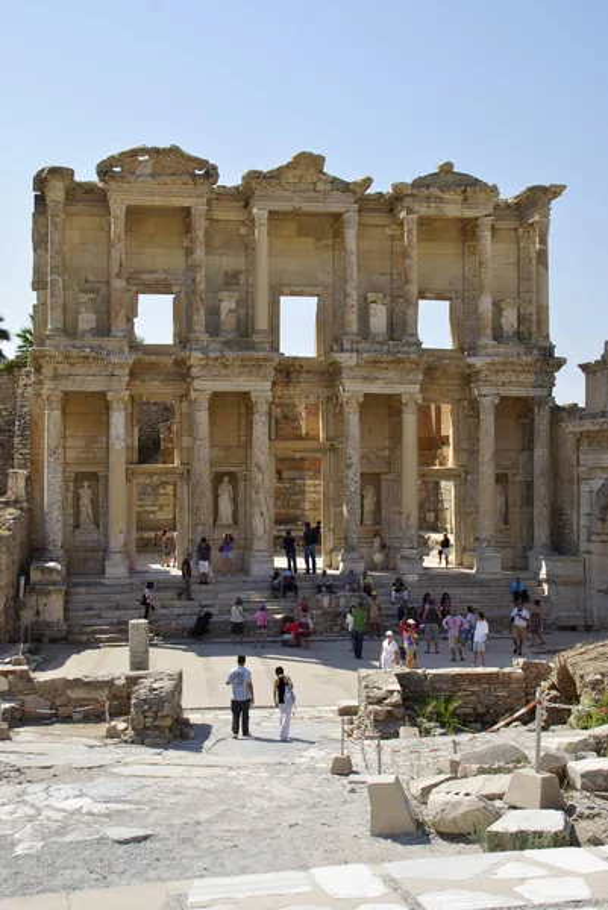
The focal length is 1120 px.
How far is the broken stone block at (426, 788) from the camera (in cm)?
980.5
